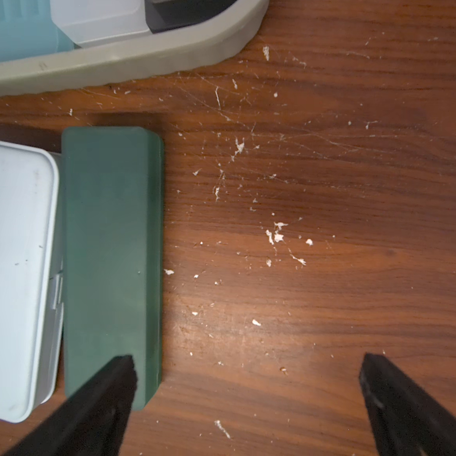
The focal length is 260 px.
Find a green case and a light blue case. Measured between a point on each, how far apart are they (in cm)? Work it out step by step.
Green case: at (113, 163), depth ≈ 19.3 cm
Light blue case: at (14, 31), depth ≈ 20.2 cm
Difference across the image ≈ 12.6 cm
Depth difference = 20.2 − 19.3 = 0.9 cm
Distance = √(difference across the image² + depth difference²) = √(12.6² + 0.9²) = 12.6 cm
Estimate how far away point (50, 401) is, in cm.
23.7
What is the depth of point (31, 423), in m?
0.240
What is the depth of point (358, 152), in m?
0.196
